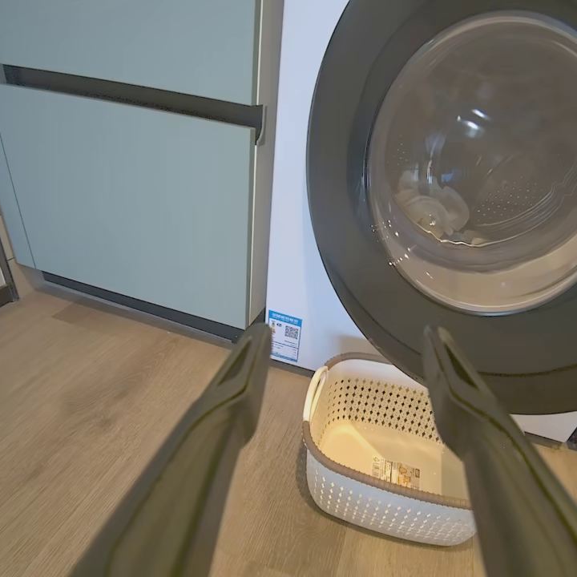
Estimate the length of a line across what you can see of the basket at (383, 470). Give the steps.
Real size ≈ 26.9 cm
Opposite edges: (360, 354), (397, 537)
Size in the image = √((397 − 360)² + (537 − 354)²) = 187 px
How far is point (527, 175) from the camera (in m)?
0.54
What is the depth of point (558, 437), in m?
0.74
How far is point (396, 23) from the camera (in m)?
0.47
